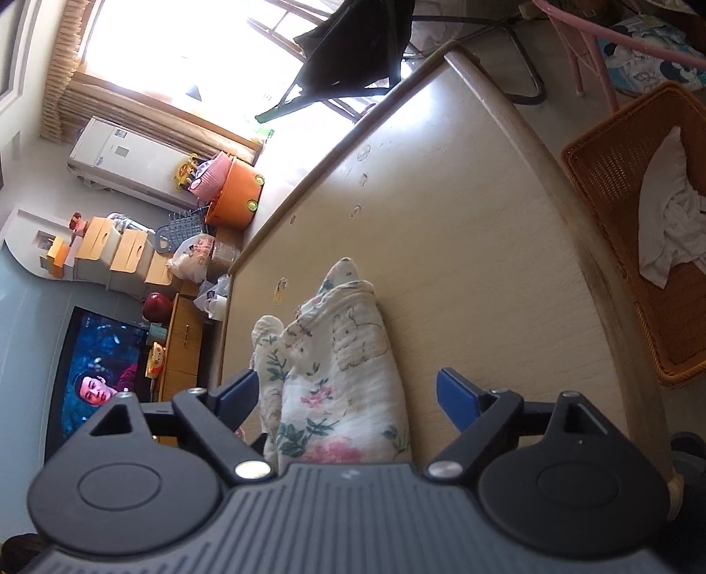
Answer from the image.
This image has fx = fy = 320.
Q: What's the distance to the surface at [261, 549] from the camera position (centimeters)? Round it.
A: 4
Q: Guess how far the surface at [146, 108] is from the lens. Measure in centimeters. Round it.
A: 221
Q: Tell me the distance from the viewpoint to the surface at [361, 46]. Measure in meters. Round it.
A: 0.59
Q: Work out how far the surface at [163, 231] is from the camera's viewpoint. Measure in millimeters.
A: 2213
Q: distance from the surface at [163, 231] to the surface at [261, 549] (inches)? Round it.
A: 104
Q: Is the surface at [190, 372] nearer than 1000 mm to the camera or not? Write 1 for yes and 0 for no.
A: 0
